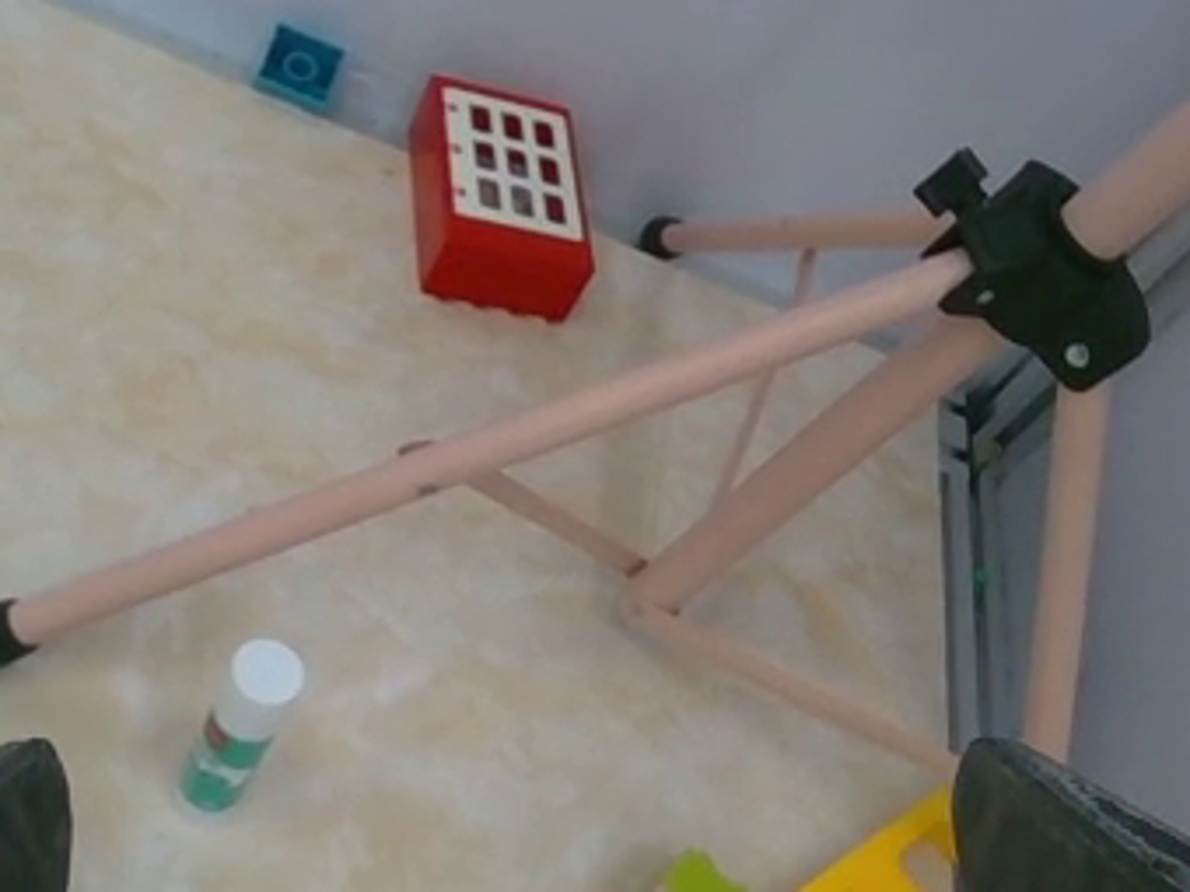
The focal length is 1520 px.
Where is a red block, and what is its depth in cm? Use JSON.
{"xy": [502, 225], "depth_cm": 59.8}
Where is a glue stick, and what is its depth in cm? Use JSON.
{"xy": [267, 669], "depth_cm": 39.8}
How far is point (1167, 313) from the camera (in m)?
0.674
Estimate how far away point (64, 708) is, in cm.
45.7
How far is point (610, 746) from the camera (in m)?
0.529
